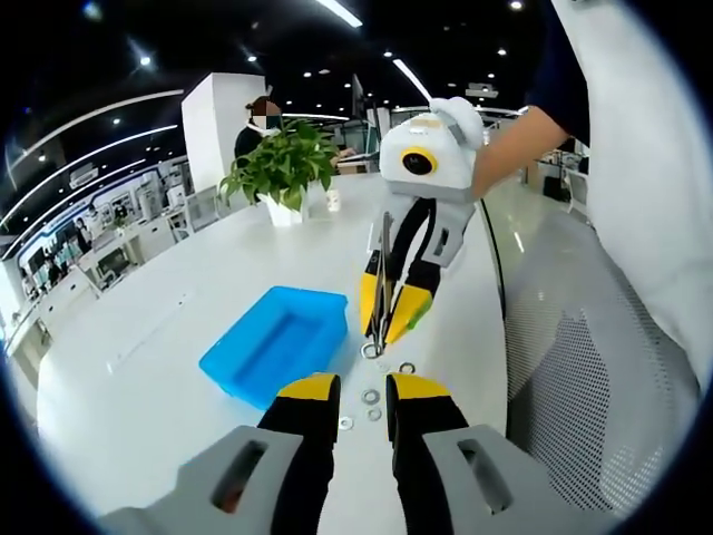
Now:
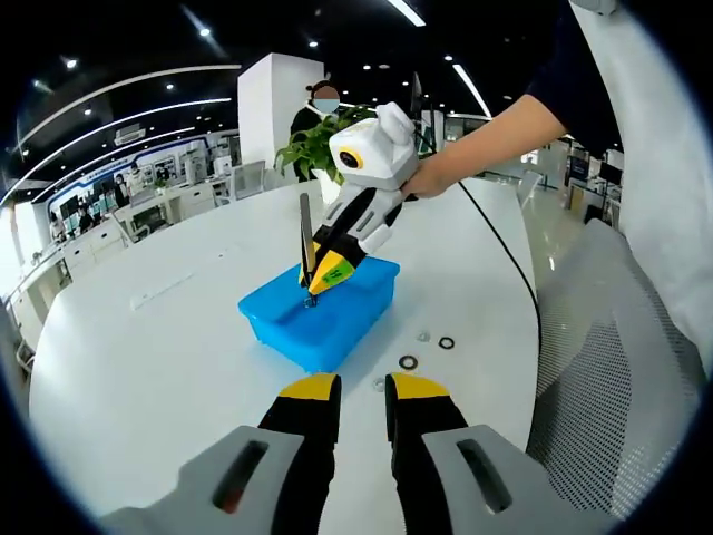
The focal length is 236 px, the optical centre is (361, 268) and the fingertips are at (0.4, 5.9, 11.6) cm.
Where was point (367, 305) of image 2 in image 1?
[321, 342]
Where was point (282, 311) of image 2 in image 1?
[242, 360]
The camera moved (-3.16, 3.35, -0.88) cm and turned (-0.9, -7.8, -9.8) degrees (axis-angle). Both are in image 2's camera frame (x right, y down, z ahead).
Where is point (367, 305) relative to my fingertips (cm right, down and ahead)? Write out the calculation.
In image 1: (321, 342)
Lens distortion: too large to triangulate
Estimated depth ≈ 24.3 cm
Right of the camera = (x − centre x) × depth / focal length = (367 − 361) × 24.3 / 236 = 0.6 cm
Down from the camera = (y − centre y) × depth / focal length = (305 − 268) × 24.3 / 236 = 3.8 cm
Offset = (right, down, depth) − fingertips = (0.6, 3.8, 24.3) − (0.4, 5.9, 11.6) = (0.2, -2.1, 12.7) cm
Is that point where the fingertips would close? no
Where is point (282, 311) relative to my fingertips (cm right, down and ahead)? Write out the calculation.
In image 1: (242, 360)
Lens distortion: too large to triangulate
Estimated depth ≈ 28.5 cm
Right of the camera ≈ -10.0 cm
Down from the camera ≈ 5.5 cm
Offset = (right, down, depth) − fingertips = (-10.0, 5.5, 28.5) − (0.4, 5.9, 11.6) = (-10.4, -0.4, 16.9) cm
Is that point where the fingertips would close? no
